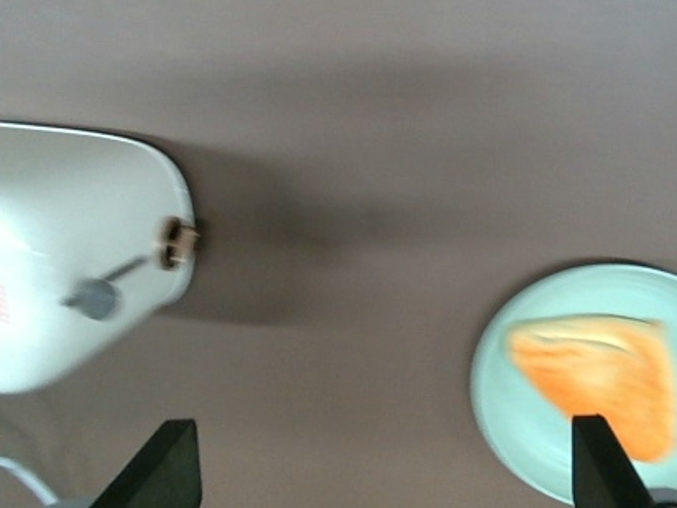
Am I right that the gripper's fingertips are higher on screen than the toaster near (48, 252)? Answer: No.
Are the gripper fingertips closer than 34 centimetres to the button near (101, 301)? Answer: Yes.
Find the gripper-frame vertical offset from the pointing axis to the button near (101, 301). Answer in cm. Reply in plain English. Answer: The up/down move of the end effector in its own frame that lines it up with the button near (101, 301) is 3.1 centimetres down.
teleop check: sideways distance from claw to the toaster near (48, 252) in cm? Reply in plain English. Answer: The left-right offset of the toaster near (48, 252) with respect to the end effector is 20.0 centimetres left.
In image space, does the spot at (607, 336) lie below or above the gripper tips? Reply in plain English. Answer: The spot at (607, 336) appears above the gripper tips in the picture.
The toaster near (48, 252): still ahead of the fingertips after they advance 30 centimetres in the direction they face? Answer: No.
